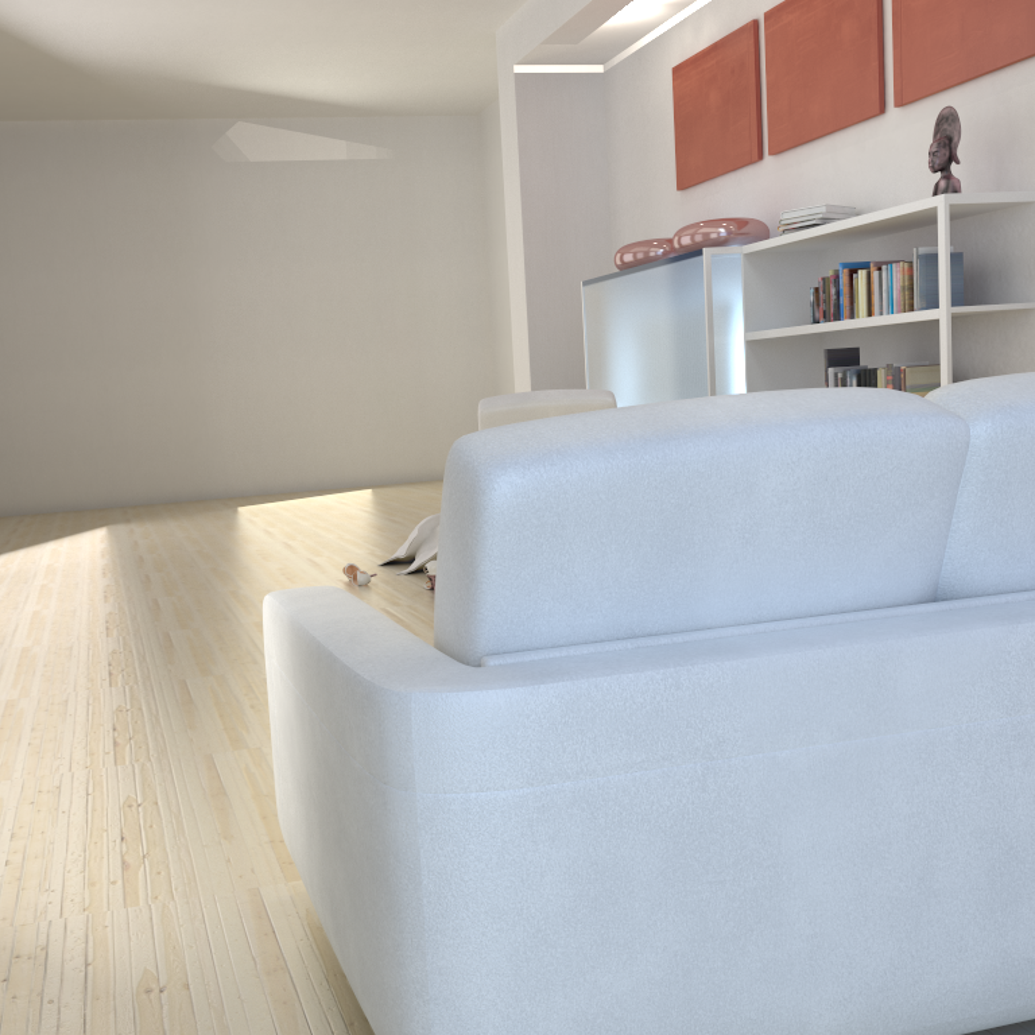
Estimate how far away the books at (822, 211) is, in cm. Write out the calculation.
Edge pixels: (781, 214), (856, 209)
Actual size: about 38.7 cm
Size in pixels = sqrt((856 - 781)^2 + (214 - 209)^2) = 75 px
Focal length: about 1200 px
Depth = focal length * actual size / size in pixels = 1200 * 38.7 / 75 = 619.2 cm
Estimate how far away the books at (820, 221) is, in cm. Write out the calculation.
Edge pixels: (779, 222), (854, 216)
Actual size: about 38.9 cm
Size in pixels = sqrt((854 - 779)^2 + (222 - 216)^2) = 75 px
Depth = focal length * actual size / size in pixels = 1200 * 38.9 / 75 = 622.4 cm
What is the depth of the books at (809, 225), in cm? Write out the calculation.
Edge pixels: (778, 230), (840, 220)
Actual size: about 32.5 cm
Size in pixels = sqrt((840 - 778)^2 + (230 - 220)^2) = 63 px
Depth = focal length * actual size / size in pixels = 1200 * 32.5 / 63 = 619.0 cm
